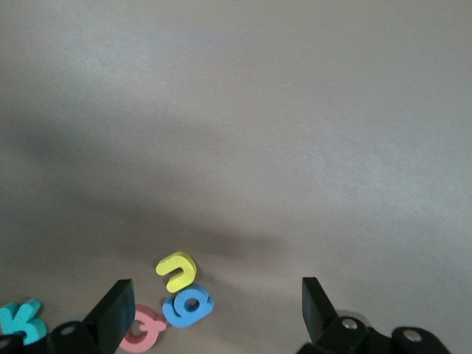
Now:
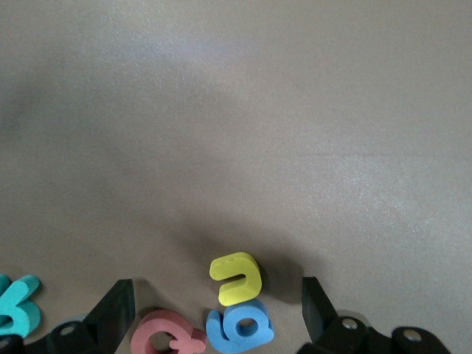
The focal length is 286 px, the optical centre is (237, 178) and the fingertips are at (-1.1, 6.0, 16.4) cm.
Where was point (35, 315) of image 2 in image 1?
[41, 327]
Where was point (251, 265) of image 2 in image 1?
[184, 260]
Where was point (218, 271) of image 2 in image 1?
[162, 268]
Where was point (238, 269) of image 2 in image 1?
[175, 264]
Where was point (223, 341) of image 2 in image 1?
[177, 318]
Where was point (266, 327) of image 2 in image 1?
[205, 302]
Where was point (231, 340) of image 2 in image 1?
[182, 316]
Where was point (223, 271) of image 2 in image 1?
[165, 267]
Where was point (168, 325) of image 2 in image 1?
[136, 314]
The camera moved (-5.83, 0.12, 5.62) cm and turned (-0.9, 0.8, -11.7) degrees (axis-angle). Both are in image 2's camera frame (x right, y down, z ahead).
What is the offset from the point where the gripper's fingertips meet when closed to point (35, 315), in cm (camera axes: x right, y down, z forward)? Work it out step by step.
In image 1: (41, 327)
Lens distortion: small
Corrected for the turn = (41, 327) rotated by (0.9, -0.8, 11.7) degrees = (11, 280)
Shift in y = 280 - 315 = -35 px
Pixels from centre = 280 - 178 = 102 px
Depth = (focal length × move down - pixels from centre × move ahead) / shift = (286 × 0.12 - 102 × 5.62) / (-35) = (34.32 - 573.24) / (-35) = -538.92 / (-35) = 15.4 cm
Right of the camera ≈ -11.0 cm
Down from the camera ≈ 7.5 cm
From the fingertips = (right, down, depth) - fingertips = (-11.0, 7.5, 15.4) - (-1.1, 6.0, 16.4) = (-9.9, 1.5, -1.0) cm
Is that point where the fingertips would close? no
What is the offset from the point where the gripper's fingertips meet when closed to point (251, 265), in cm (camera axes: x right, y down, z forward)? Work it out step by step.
In image 1: (184, 260)
Lens distortion: small
Corrected for the turn = (184, 260) rotated by (0.9, -0.8, 11.7) degrees = (165, 243)
Shift in x = 165 - 251 = -86 px
Pixels from centre = 165 - 237 = -72 px
Depth = (focal length × move right - pixels from centre × move ahead) / shift = (286 × (-5.83) - (-72) × 5.62) / (-86) = (-1667.38 - (-404.64)) / (-86) = -1262.74 / (-86) = 14.7 cm
Right of the camera = (x - centre x) × depth / focal length = (251 - 237) × 14.7 / 286 = 0.7 cm
Down from the camera = (y - centre y) × depth / focal length = (265 - 178) × 14.7 / 286 = 4.5 cm
From the fingertips = (right, down, depth) - fingertips = (0.7, 4.5, 14.7) - (-1.1, 6.0, 16.4) = (1.8, -1.5, -1.7) cm
Is that point where the fingertips would close? maybe
